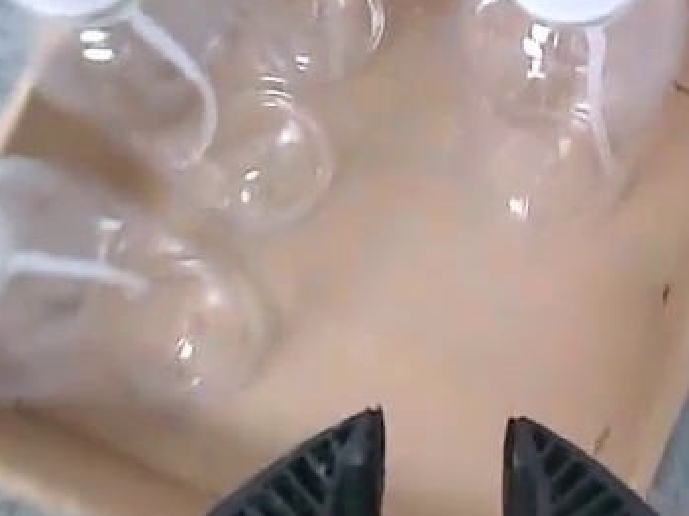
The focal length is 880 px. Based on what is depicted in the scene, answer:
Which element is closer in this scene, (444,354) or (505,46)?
(505,46)

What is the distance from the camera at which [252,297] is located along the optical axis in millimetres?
261

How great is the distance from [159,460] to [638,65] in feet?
0.538

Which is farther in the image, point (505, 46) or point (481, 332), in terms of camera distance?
point (481, 332)

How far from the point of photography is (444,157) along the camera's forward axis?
0.261 metres

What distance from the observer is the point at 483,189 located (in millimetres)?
256

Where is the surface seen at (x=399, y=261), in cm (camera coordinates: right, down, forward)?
(1.6, 0.1, 25.6)

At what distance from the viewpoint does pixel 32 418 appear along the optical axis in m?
0.246

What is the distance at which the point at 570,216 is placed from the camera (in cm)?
24.8

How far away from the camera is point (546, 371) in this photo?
0.235 meters

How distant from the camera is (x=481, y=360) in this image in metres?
0.242

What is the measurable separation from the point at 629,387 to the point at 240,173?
0.422ft

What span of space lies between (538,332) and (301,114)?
0.097 m

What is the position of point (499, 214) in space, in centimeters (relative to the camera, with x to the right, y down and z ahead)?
(4.5, -1.3, 25.4)

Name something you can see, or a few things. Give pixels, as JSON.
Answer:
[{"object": "clear bottles", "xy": [574, 87]}]

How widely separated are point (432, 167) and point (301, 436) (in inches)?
3.38

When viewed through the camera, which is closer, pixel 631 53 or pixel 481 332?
pixel 631 53

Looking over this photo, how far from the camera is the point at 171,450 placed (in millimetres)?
246
